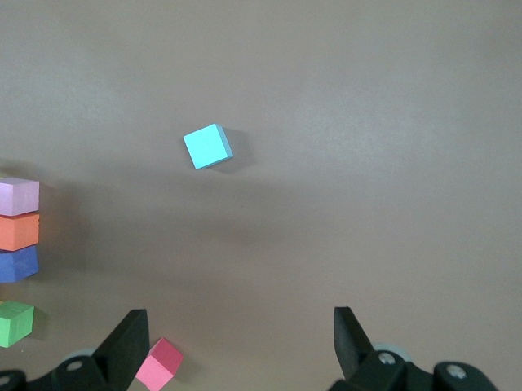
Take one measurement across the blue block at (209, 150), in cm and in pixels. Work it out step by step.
Actual size: about 6.0 cm
Edge pixels: (201, 129), (215, 163)
Size in the image = sqrt((215 - 201)^2 + (163 - 129)^2) = 37 px
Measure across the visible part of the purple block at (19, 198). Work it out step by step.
Actual size: about 7.0 cm
Edge pixels: (19, 178), (19, 214)
Size in the image = 214 - 178 = 36 px
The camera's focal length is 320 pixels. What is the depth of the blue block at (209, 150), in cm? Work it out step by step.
Distance from the camera = focal length * actual size / size in the image = 320 * 6.0 / 37 = 51.9 cm
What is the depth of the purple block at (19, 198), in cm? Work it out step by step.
Distance from the camera = focal length * actual size / size in the image = 320 * 7.0 / 36 = 62.2 cm
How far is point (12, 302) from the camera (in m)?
0.669
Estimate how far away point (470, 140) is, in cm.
54.2
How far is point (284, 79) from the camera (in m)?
0.559
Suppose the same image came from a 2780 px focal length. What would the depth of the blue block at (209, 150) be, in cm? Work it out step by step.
Distance from the camera = focal length * actual size / size in the image = 2780 * 6.0 / 37 = 450.8 cm
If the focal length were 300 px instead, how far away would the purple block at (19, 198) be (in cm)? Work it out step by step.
Distance from the camera = focal length * actual size / size in the image = 300 * 7.0 / 36 = 58.3 cm
